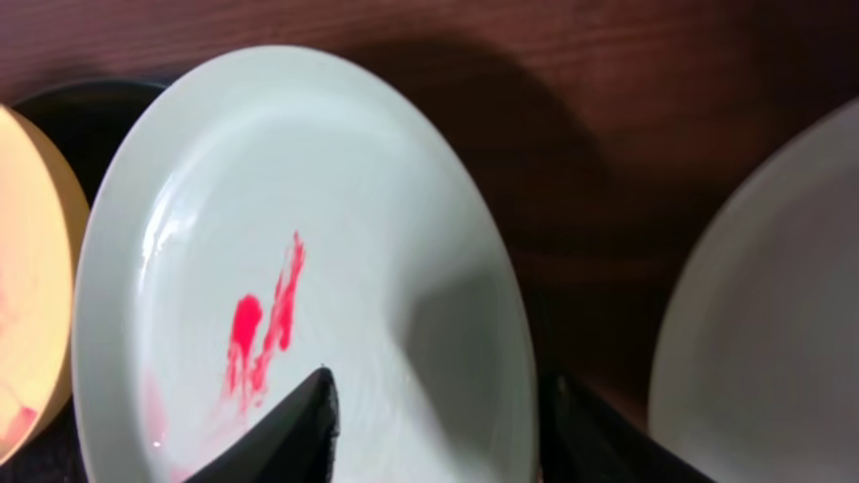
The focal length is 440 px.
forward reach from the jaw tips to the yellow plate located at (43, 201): 10.3 cm
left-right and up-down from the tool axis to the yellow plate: 16.5 cm to the left / 0.9 cm up
